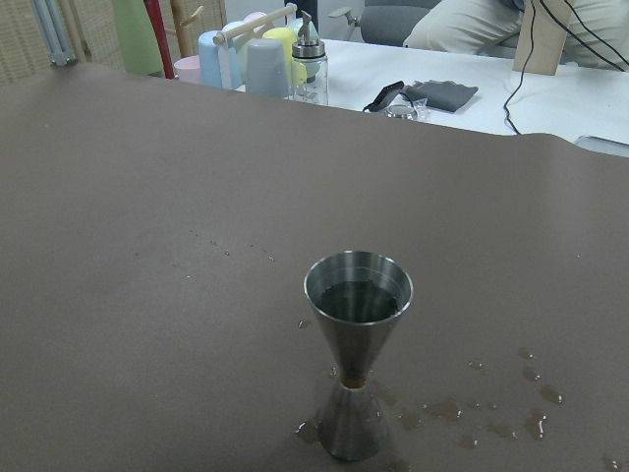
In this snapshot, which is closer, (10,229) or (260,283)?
(260,283)

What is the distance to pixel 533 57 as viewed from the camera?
1.03m

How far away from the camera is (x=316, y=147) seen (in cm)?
55.9

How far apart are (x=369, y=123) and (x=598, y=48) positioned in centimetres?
90.3

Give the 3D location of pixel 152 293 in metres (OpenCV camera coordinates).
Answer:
(-0.130, 0.044, 0.367)

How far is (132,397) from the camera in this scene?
0.957 ft

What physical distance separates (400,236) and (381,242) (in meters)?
0.02

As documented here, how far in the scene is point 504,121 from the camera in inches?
33.54

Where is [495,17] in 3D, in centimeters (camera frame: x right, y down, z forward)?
(51.4, -63.1, 129.8)

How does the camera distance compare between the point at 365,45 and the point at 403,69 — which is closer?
the point at 403,69

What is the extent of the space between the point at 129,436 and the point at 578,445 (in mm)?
260

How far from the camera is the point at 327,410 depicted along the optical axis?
0.26m

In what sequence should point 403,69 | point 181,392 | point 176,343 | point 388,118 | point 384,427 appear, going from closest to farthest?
point 384,427 → point 181,392 → point 176,343 → point 388,118 → point 403,69

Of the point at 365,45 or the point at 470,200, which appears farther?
the point at 365,45

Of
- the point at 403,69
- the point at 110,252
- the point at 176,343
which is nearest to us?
the point at 176,343

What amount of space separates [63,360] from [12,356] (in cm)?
3.9

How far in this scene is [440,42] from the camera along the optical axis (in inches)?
49.01

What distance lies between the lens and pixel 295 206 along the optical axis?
459 millimetres

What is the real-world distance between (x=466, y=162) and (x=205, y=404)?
0.38 meters

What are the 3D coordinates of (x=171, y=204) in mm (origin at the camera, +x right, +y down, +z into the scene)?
(-148, -36, 470)

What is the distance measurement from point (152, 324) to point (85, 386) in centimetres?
6.1

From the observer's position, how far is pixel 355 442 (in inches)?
9.91

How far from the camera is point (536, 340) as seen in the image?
0.32m
